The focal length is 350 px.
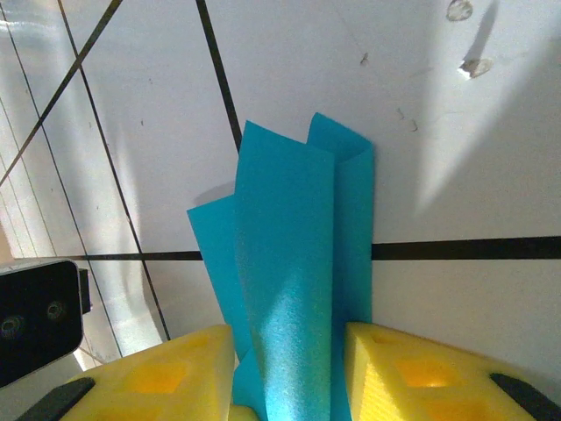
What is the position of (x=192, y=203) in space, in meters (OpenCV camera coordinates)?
(-0.033, -0.004, 0.129)

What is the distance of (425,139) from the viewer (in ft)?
0.215

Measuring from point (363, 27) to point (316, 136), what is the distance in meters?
0.024

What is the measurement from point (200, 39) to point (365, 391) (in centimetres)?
10.2

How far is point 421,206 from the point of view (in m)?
0.070

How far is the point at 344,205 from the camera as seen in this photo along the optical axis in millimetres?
78

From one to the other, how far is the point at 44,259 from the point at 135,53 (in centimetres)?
32.5

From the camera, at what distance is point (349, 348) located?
8.6 centimetres

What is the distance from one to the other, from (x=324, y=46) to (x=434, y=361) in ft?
0.229

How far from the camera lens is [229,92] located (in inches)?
3.90

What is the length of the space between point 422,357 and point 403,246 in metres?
0.023

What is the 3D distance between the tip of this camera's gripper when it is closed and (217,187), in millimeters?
54

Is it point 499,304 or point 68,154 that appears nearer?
point 499,304

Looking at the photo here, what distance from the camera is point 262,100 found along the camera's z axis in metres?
0.091

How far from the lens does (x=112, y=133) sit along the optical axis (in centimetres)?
16.1

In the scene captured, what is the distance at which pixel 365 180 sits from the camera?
0.075 m

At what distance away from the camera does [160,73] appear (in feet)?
0.394

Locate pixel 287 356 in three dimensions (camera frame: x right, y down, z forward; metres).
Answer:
(0.002, 0.034, 0.083)

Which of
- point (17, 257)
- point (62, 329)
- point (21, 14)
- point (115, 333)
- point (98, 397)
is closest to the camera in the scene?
point (98, 397)

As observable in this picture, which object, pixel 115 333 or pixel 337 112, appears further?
pixel 115 333

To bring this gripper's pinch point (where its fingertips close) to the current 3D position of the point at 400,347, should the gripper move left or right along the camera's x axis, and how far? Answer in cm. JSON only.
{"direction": "right", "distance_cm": 2.4}

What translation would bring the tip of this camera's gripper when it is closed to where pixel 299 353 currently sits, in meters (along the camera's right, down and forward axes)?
(0.002, -0.002, -0.011)

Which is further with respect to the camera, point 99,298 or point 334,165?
point 99,298

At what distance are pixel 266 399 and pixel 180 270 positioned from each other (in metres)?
0.078

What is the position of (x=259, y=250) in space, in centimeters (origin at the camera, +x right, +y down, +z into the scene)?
(-0.5, 0.8, 7.8)

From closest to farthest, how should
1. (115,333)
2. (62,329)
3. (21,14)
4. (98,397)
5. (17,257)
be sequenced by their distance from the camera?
(98,397), (62,329), (21,14), (115,333), (17,257)

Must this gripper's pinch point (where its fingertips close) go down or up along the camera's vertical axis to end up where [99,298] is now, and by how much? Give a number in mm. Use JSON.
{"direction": "down", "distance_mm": 29}
